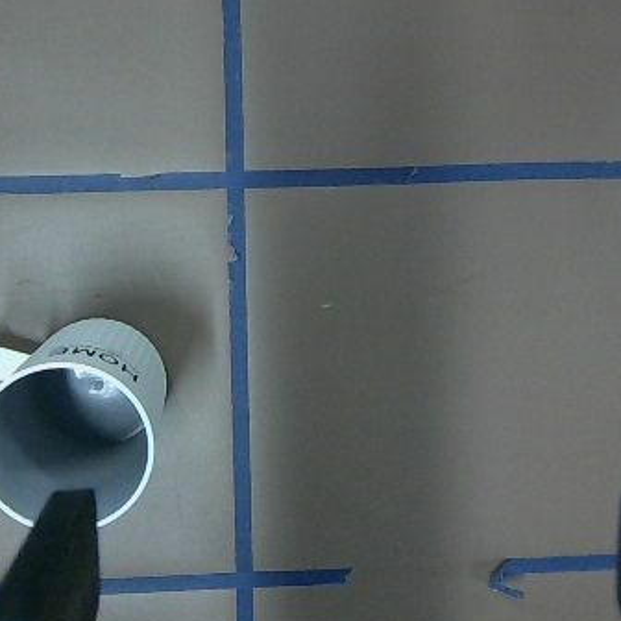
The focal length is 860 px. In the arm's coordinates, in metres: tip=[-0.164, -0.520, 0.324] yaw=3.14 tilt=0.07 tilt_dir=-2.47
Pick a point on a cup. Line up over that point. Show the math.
Cup: pixel (65, 414)
Going straight down, the gripper lands at: (283, 264)
Error right in the image: about -0.127 m
Error up in the image: about -0.084 m
Image right, in the arm's axes = (cos(yaw), sin(yaw)) = (cos(3.14), sin(3.14)) = (-1.000, 0.002)
Image up, in the arm's axes = (-sin(yaw), cos(yaw)) = (-0.002, -1.000)
Move = error right * image right + error up * image up = -0.127 * (-1.000, 0.002) + (-0.084) * (-0.002, -1.000) = (0.127, 0.084) m
Target = tip + move = (-0.164, -0.520) + (0.127, 0.084) = (-0.037, -0.436) m
Distance to move = sqrt(0.127^2 + 0.084^2) = 0.152 m
Lined up already (within 0.02 m)? 0.152 >= 0.02, so no
